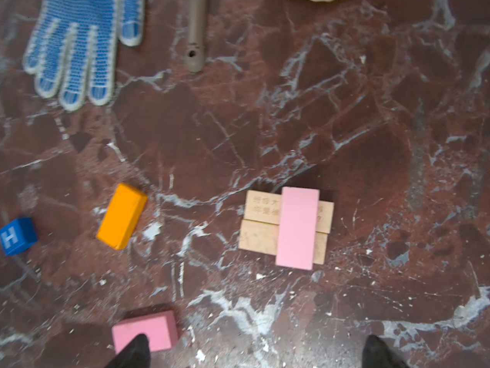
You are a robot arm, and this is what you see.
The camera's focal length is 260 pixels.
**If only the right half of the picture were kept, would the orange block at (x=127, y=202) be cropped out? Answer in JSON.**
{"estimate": "yes"}

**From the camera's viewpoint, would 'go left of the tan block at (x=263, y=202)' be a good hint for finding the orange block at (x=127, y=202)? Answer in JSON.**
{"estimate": "yes"}

